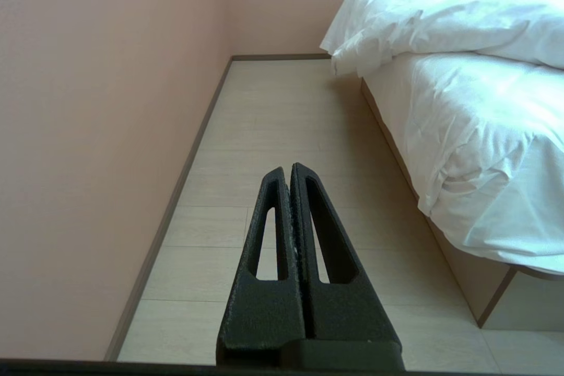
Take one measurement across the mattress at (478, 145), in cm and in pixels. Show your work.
Real size ≈ 39.6 cm
Opposite edges: (478, 54), (478, 256)
Size in pixels = 256 − 54 = 202 px
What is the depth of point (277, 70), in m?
2.416
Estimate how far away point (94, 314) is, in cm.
71.3
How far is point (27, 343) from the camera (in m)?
0.523
